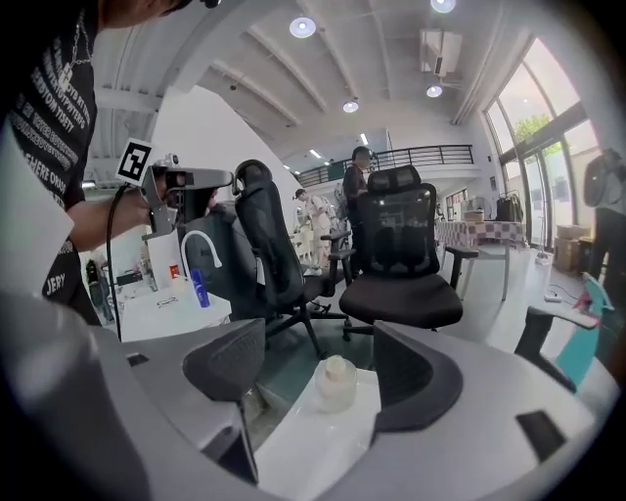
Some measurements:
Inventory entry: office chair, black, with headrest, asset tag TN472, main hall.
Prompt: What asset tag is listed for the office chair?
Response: The office chair's asset tag is TN472.

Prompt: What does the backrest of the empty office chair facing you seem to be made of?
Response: Black mesh

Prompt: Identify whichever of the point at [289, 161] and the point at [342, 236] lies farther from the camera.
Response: the point at [289, 161]

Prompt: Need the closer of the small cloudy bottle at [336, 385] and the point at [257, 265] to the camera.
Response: the small cloudy bottle at [336, 385]

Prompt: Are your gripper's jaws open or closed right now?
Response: The jaws are open, with a gap between them.

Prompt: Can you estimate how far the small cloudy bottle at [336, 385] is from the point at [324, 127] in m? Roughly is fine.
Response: 7.7 m

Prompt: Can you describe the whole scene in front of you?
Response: You are looking into a bright, high-ceilinged room with white walls, hanging round lights, tall windows on the right and a railed upper level at the back. Black office chairs stand in the middle, and several people are around the room, including one close by on the left in a black shirt with white lettering. Between your gripper's jaws, a small pale container sits on a white surface.

